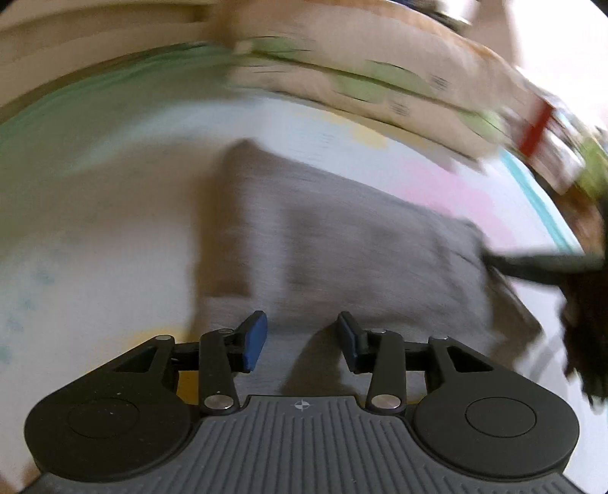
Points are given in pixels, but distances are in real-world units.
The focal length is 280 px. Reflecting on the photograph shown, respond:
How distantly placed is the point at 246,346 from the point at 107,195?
19.8 cm

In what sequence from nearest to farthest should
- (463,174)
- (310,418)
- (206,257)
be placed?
(310,418), (206,257), (463,174)

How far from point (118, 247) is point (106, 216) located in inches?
1.50

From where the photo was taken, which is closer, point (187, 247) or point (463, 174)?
point (187, 247)

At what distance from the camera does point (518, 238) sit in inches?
13.76

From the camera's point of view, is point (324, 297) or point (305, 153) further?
point (305, 153)

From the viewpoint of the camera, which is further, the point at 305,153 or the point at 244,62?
the point at 244,62

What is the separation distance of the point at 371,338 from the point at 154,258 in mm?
147

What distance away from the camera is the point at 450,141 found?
1.729 ft

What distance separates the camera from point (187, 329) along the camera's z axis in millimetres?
145

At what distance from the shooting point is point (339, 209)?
7.90 inches

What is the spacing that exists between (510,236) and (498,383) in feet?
1.279

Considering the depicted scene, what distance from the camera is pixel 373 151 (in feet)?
1.265

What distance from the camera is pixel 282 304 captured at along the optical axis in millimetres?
149

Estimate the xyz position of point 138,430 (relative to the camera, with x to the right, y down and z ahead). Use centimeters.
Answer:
(-3.5, 3.8, 4.4)

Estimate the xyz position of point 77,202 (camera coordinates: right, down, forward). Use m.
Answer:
(-0.192, -0.045, 0.184)

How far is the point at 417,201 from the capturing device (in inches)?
12.46

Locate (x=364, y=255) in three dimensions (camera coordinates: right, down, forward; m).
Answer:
(0.042, 0.000, 0.184)

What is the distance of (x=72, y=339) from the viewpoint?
0.118 metres

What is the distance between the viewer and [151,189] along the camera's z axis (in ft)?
0.710

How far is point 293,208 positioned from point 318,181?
1.65 inches

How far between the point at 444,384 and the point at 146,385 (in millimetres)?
78

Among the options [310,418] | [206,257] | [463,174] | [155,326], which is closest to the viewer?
[310,418]
